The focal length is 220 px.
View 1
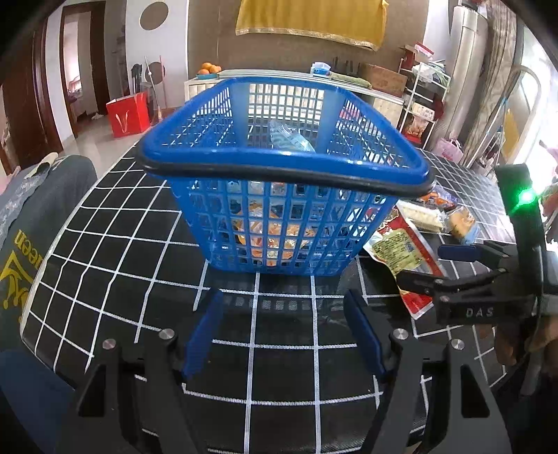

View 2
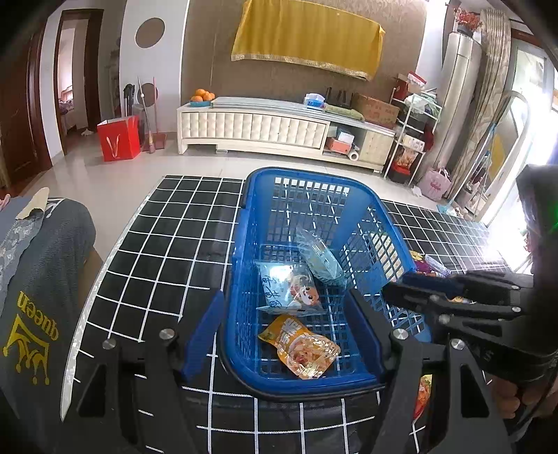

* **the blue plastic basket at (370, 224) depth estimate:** 0.279 m
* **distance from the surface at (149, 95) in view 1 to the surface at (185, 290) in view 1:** 2.085 m
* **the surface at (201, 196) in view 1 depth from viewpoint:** 0.116 m
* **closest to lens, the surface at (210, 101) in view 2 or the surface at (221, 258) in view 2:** the surface at (221, 258) in view 2
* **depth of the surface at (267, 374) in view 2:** 0.210 m
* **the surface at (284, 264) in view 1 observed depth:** 0.179 m
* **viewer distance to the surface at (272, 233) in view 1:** 0.147 m
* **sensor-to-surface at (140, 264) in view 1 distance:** 0.185 m
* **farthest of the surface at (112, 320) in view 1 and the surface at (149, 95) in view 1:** the surface at (149, 95) in view 1
